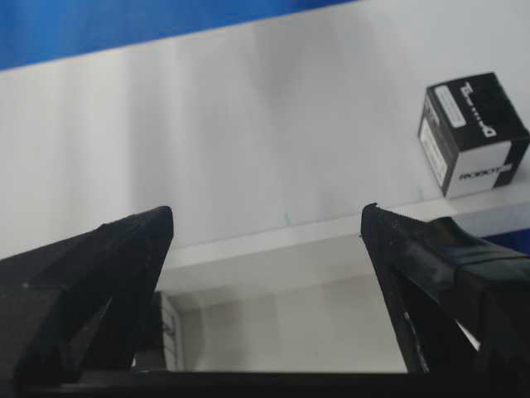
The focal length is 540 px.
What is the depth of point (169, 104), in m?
0.455
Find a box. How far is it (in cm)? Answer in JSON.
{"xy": [474, 134], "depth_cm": 33.3}
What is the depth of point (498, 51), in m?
0.442
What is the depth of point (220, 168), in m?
0.414
